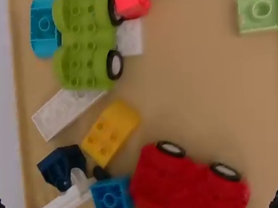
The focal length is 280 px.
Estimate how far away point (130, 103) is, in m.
0.268
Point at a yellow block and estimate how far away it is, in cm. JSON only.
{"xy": [111, 132], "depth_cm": 25.4}
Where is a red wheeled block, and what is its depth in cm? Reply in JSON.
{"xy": [188, 191], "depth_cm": 22.7}
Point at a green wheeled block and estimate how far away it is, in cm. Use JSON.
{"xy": [83, 38], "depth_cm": 25.2}
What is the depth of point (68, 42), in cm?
25.7
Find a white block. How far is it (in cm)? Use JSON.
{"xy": [67, 112], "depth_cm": 27.8}
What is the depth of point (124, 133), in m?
0.251
